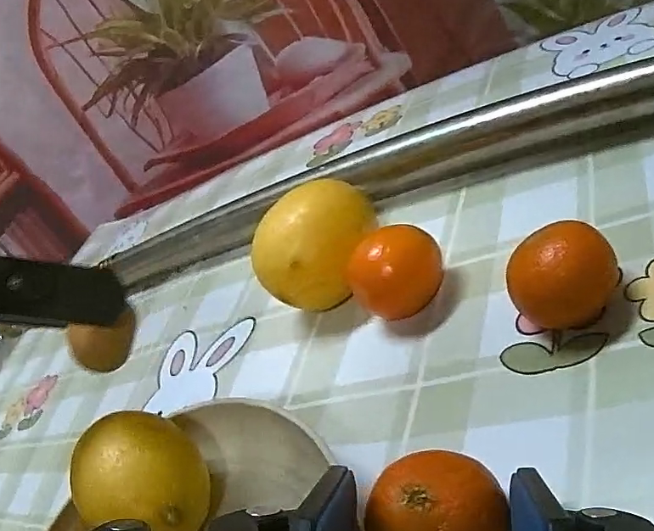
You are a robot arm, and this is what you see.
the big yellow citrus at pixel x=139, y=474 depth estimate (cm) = 20.6
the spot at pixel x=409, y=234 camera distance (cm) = 24.8
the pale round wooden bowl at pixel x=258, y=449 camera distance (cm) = 22.7
